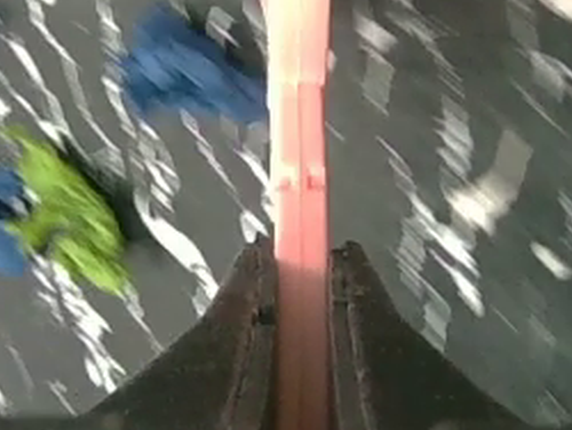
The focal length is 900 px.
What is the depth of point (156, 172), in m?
0.343
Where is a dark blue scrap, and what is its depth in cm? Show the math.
Position in the image: (175, 69)
Endpoints: (131, 43), (231, 119)
Size in pixels = √((231 − 131)² + (119 − 43)²) = 126 px
Actual size ≈ 4.0 cm
Distance = focal length × actual size / size in pixels = 900 × 4.0 / 126 = 28.6 cm
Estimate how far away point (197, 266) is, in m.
0.354
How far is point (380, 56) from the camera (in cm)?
25.8
